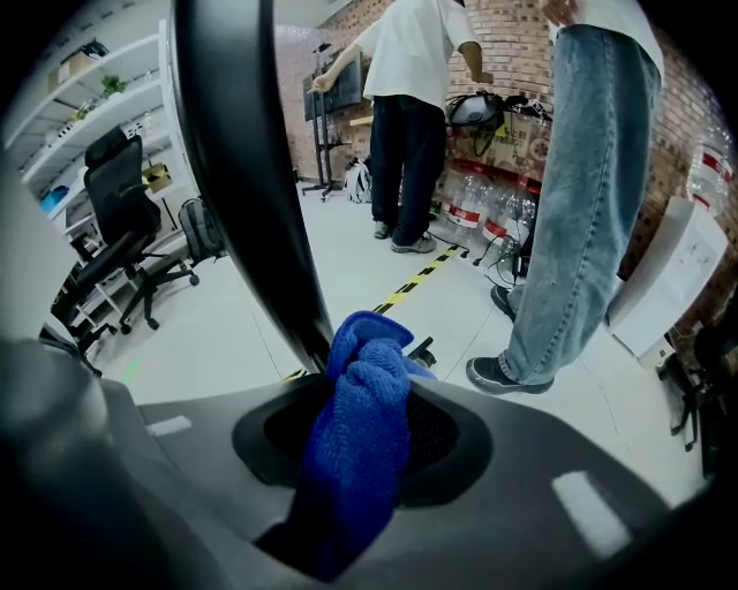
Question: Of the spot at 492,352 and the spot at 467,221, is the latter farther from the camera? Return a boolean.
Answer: True

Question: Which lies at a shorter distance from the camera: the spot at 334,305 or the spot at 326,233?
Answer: The spot at 334,305.

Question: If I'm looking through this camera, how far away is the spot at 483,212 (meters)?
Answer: 0.740 meters.

